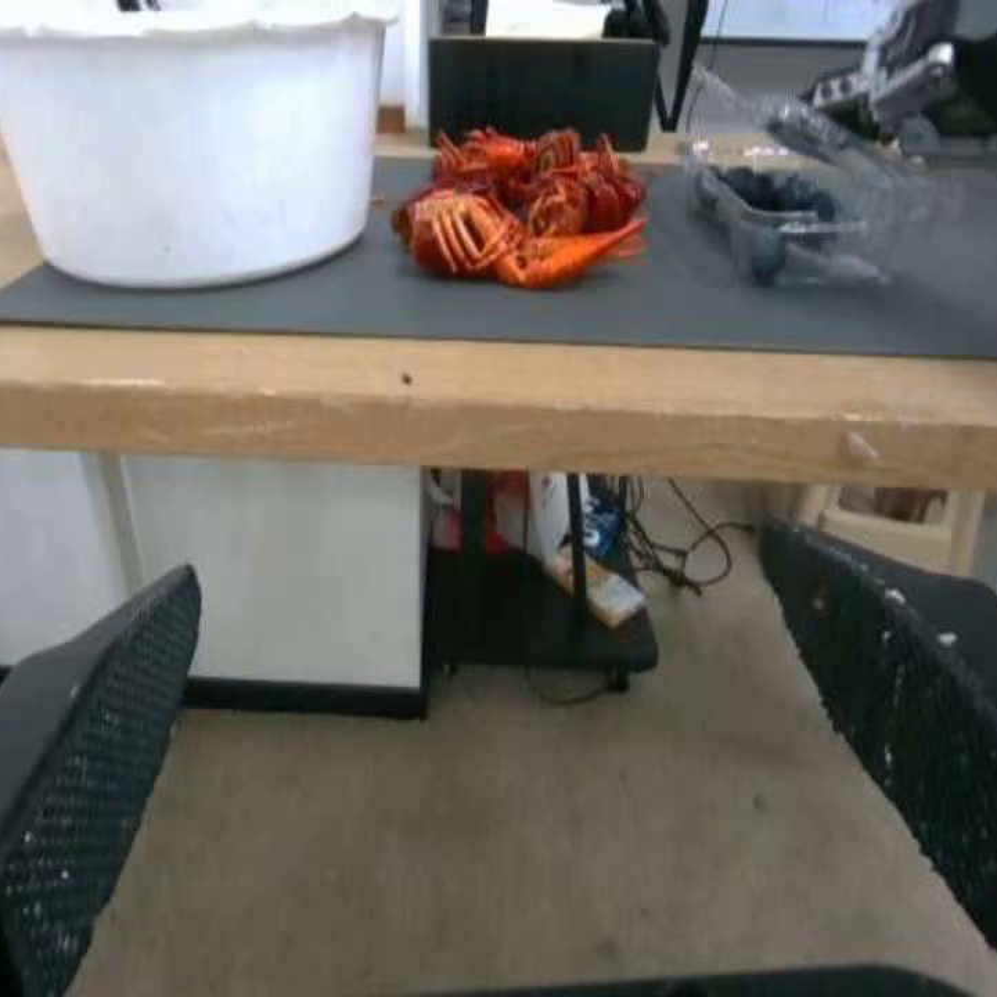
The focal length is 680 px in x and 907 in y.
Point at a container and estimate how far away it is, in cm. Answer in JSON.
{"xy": [191, 147], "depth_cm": 31.1}
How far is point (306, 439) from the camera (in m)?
0.28
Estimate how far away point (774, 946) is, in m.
0.94
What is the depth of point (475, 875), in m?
1.01
